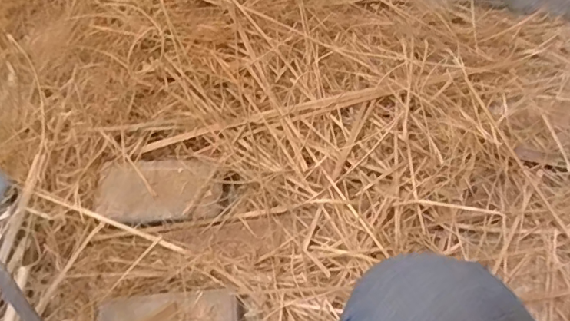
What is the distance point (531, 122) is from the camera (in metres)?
0.859

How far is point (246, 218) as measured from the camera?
0.760m

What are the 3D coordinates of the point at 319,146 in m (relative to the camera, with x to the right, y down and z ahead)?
(0.057, -0.024, 0.790)

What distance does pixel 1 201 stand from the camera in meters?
0.772

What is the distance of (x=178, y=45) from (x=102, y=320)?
48.3 cm

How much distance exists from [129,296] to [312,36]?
0.540 meters

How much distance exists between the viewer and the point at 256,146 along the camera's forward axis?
806mm

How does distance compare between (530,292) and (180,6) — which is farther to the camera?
(180,6)

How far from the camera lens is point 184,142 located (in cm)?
82.7

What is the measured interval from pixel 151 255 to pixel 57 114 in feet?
1.028

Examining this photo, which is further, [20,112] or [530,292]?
[20,112]

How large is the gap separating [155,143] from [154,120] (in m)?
0.045

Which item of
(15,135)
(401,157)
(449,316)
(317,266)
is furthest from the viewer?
(15,135)

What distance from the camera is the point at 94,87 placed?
0.841 m

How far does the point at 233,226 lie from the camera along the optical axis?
0.772m

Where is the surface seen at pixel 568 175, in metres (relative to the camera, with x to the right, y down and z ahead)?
(0.476, 0.025, 0.794)

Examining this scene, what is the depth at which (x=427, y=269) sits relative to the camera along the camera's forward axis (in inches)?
14.40

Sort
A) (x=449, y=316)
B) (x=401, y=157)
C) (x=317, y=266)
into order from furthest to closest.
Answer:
(x=401, y=157) > (x=317, y=266) > (x=449, y=316)

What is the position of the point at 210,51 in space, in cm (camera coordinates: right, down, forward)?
(-13.8, -20.2, 87.2)

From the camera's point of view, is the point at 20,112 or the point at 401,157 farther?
the point at 20,112

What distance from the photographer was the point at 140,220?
780 mm

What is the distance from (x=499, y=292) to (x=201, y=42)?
0.687m

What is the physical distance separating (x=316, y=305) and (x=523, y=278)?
327 mm
